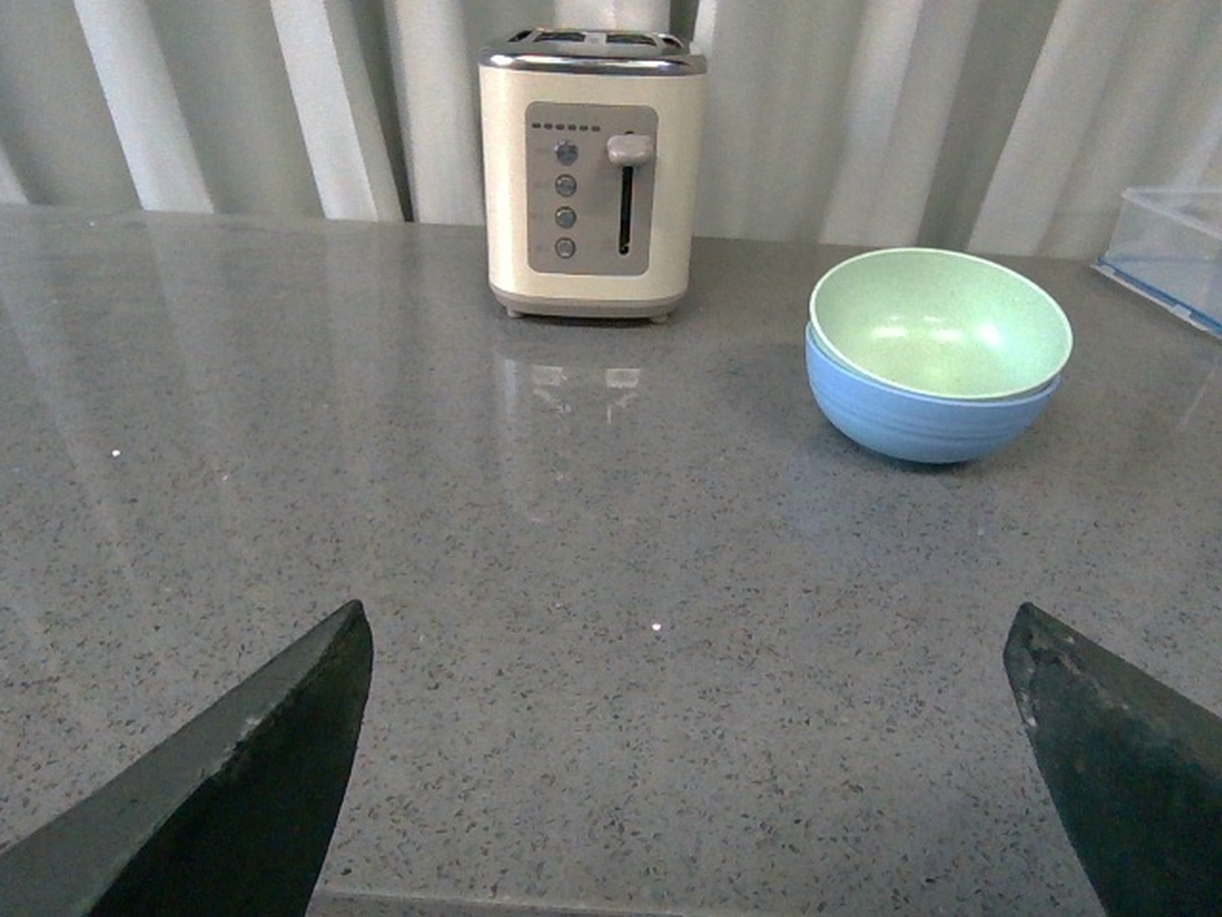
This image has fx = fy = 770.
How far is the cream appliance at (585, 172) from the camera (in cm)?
52.2
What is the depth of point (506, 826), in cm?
23.5
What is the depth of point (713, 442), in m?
0.439
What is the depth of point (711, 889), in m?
0.221
